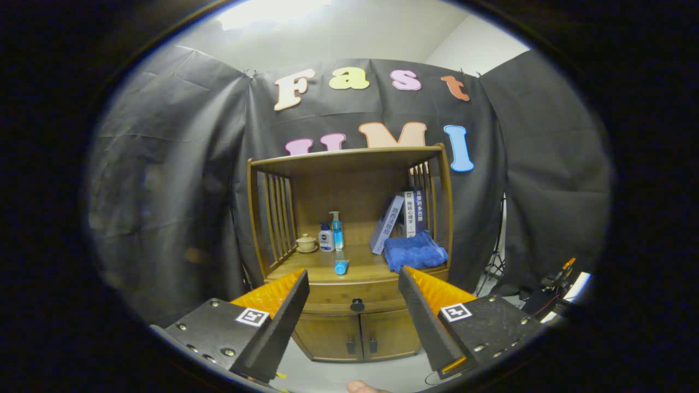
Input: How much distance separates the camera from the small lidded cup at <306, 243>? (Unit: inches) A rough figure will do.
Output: ~27 in
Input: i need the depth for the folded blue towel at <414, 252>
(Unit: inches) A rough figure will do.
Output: ~18 in
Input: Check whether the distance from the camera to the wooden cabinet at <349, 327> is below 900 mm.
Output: Yes
